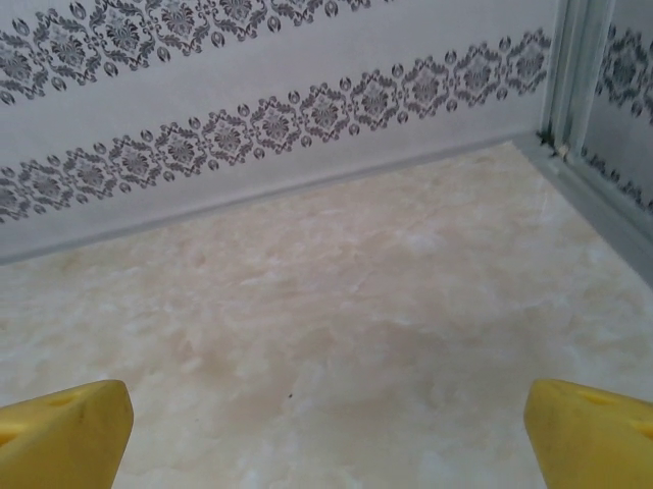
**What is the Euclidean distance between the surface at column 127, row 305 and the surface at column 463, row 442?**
My estimate is 0.334 meters.

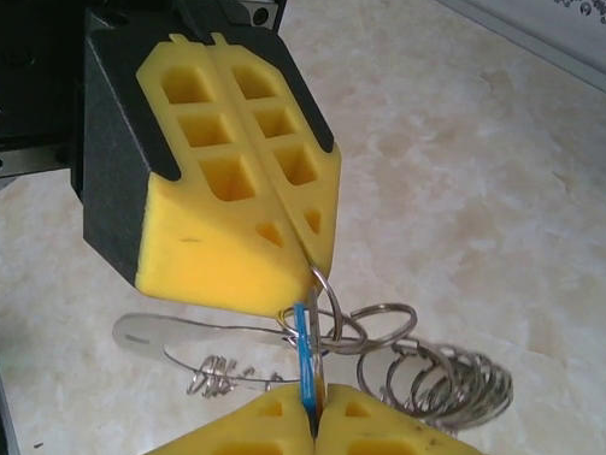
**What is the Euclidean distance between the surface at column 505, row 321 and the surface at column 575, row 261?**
My estimate is 0.085 meters.

